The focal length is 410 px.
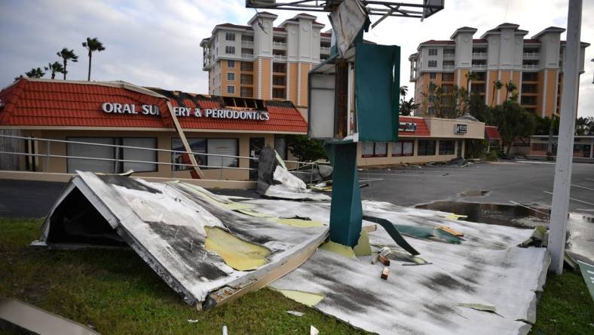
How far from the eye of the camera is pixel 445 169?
38344mm

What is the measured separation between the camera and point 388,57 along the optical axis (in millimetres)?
6887

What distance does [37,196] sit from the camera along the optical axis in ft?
36.2

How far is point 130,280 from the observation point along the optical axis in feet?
17.1

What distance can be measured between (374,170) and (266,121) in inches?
543

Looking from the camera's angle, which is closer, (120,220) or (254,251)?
(120,220)

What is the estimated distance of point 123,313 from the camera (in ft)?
14.2

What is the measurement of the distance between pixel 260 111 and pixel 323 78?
588 inches

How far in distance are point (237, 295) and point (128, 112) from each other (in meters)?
15.8

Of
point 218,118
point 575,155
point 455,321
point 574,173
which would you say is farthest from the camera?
point 575,155

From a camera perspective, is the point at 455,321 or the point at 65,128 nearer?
the point at 455,321

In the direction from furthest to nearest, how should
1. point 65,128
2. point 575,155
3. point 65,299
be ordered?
point 575,155
point 65,128
point 65,299

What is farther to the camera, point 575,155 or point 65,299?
point 575,155

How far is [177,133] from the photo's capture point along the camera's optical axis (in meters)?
20.7

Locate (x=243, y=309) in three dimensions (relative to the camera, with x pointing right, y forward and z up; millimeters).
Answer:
(-627, 4805, -1653)

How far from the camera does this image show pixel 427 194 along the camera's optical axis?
21.0 metres

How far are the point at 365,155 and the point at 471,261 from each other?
101ft

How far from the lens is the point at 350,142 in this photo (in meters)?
7.16

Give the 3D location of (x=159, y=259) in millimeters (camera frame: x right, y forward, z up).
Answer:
(-1635, 4906, -1097)

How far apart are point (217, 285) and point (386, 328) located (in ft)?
6.72

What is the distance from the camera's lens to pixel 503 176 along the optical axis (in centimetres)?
3114

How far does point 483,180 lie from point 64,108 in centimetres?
2535

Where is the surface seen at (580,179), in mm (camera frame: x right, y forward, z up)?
(20706, 30125, -852)
